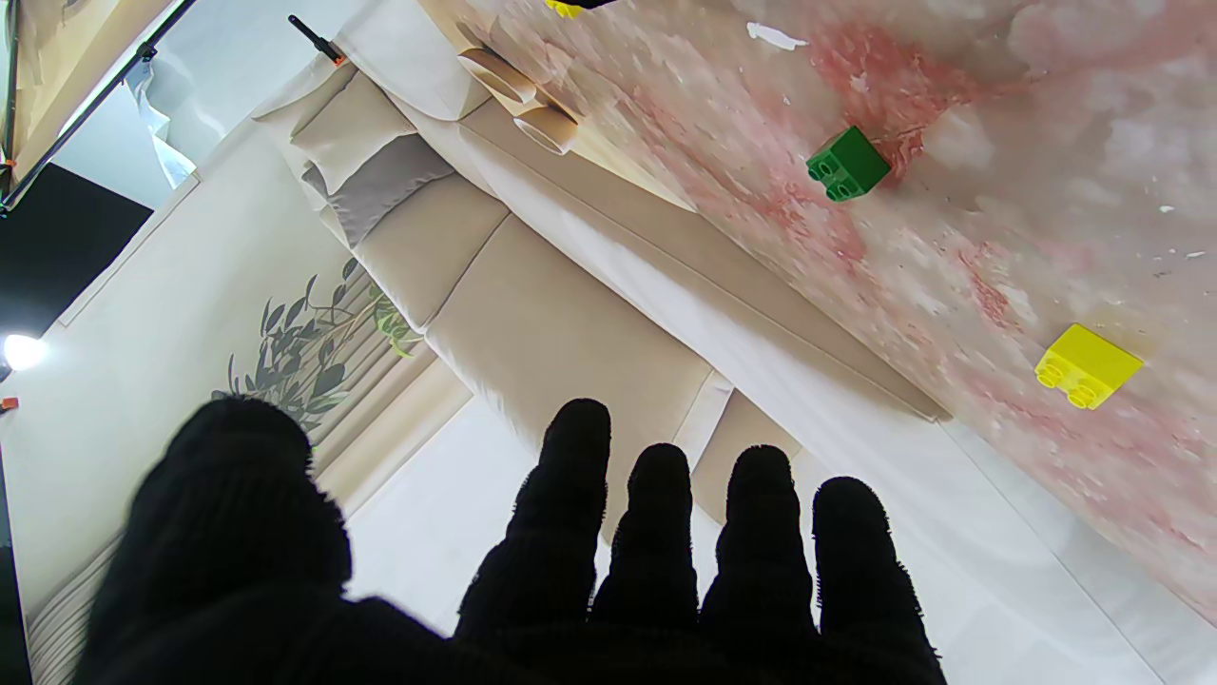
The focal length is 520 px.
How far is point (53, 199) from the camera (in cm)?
219.5
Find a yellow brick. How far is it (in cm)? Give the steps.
Position in the image: (1087, 365)
Endpoints: (1067, 399), (1107, 339)
Span in the image = √((1107 - 1067)² + (399 - 339)²) = 72 px
Actual span ≈ 3.5 cm
Distance = focal length · actual span / span in the image = 520 · 3.5 / 72 = 25.3 cm
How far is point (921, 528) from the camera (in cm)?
46.8
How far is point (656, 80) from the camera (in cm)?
40.9
